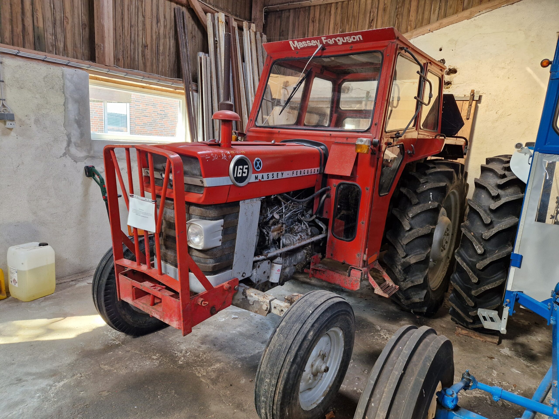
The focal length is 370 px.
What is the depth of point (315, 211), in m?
2.670
